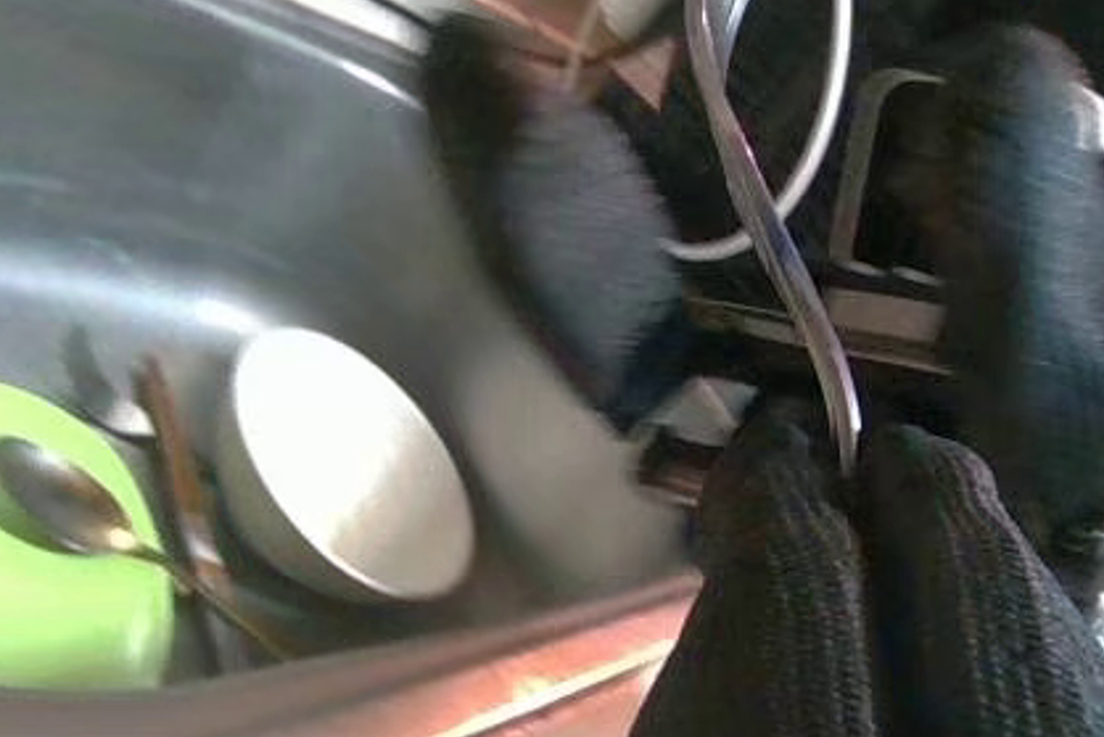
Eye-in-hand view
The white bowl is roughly 16 cm across.
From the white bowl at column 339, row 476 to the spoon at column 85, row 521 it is 15 cm.
